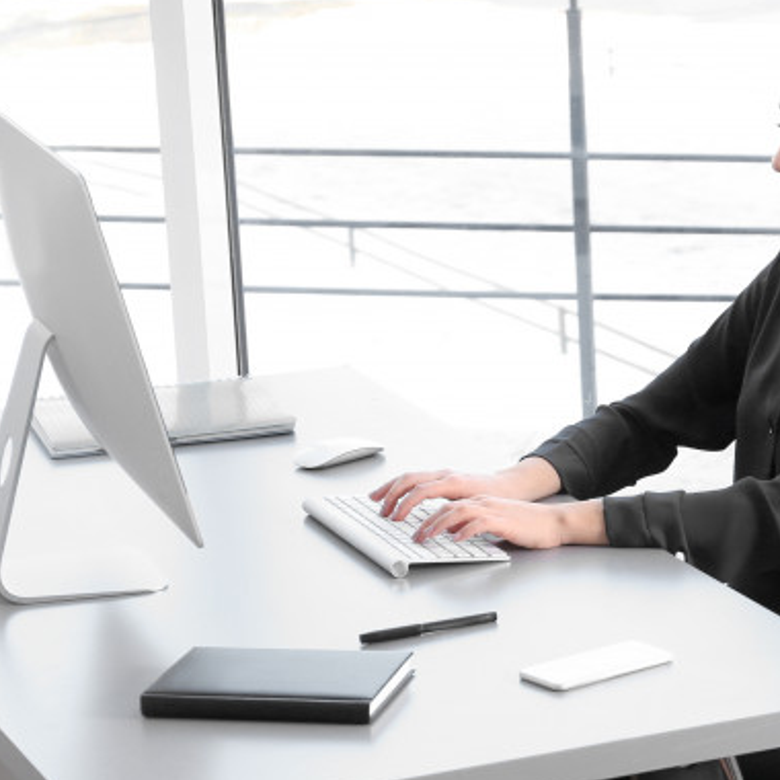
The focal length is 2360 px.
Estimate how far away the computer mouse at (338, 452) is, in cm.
276.0
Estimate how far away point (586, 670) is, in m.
2.021
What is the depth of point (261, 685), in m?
1.966
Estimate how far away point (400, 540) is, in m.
2.420
